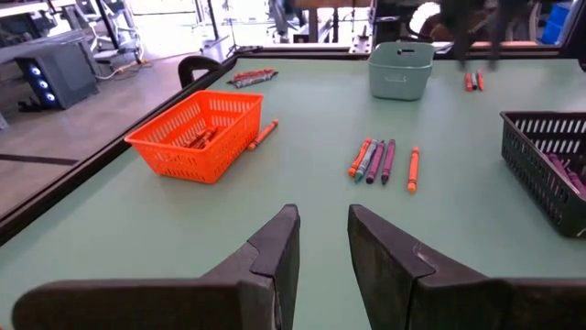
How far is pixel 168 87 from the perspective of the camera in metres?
2.478

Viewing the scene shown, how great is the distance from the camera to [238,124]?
365 mm

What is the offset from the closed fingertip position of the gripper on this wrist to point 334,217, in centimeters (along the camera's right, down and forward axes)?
(2.7, 2.8, 17.1)

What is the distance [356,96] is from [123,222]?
402 millimetres

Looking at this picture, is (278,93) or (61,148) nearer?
(278,93)

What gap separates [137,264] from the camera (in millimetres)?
251

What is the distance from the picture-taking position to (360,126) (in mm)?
437

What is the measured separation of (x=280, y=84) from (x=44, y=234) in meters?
0.444

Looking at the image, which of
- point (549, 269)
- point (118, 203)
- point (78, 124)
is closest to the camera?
point (549, 269)

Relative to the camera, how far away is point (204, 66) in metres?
0.635

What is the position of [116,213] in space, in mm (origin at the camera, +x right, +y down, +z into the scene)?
(-186, 47, 307)

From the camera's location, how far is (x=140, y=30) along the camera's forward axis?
3.431 meters

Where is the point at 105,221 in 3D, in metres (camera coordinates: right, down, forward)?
(-0.192, 0.054, 0.297)

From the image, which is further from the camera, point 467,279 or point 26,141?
point 26,141

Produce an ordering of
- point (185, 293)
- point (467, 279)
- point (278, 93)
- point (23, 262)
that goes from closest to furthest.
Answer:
point (185, 293) → point (467, 279) → point (23, 262) → point (278, 93)

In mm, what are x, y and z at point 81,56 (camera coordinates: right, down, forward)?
(-1706, -886, 2330)

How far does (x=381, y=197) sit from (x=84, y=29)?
11.425 feet

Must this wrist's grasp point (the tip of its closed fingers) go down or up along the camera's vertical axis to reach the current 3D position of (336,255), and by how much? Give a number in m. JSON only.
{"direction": "down", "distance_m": 0.053}

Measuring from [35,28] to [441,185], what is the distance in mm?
3266

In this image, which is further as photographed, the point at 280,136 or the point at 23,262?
the point at 280,136

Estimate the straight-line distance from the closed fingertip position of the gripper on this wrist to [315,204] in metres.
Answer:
0.189

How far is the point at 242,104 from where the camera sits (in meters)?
0.420

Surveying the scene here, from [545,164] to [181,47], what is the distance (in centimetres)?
378.2

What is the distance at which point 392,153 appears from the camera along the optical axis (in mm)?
361

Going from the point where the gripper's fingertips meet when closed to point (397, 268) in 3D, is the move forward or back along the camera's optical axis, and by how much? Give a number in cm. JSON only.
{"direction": "back", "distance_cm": 4.5}

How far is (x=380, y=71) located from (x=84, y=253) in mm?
464

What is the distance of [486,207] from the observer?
0.914 ft
